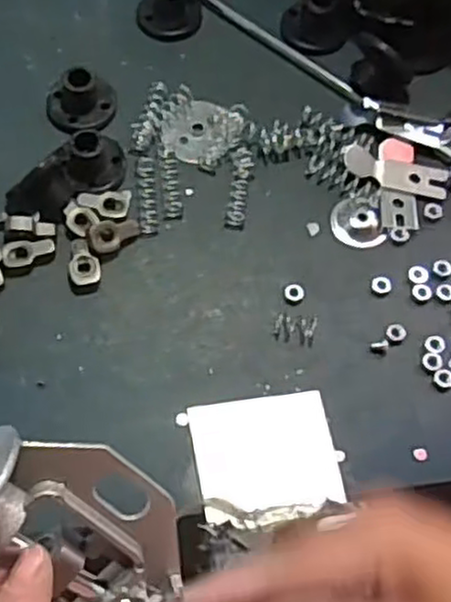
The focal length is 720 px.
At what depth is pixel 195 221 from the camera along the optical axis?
0.432 meters

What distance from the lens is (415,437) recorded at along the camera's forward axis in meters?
0.388

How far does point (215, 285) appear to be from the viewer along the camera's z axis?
41.6 cm

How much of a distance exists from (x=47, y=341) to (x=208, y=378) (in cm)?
9.2

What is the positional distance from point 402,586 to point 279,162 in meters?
0.286

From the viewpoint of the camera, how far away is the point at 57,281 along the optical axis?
405 millimetres

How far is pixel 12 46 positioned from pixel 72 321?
0.680 ft

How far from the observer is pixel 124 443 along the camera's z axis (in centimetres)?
36.5

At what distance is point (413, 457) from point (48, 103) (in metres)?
0.305

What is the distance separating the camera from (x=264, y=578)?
235 mm

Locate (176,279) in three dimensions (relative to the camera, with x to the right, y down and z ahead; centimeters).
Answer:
(-2.9, -1.2, 41.4)

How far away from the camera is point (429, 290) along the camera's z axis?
0.424 m

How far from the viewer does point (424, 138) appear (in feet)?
1.546

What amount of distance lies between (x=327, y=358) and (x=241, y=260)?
0.077 meters

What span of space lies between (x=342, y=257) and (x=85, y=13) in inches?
9.68

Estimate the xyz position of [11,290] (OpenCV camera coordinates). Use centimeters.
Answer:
(-12.3, -0.6, 40.1)

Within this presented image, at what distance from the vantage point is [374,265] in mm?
430

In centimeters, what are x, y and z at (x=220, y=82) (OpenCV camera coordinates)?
(-0.5, -14.0, 48.0)
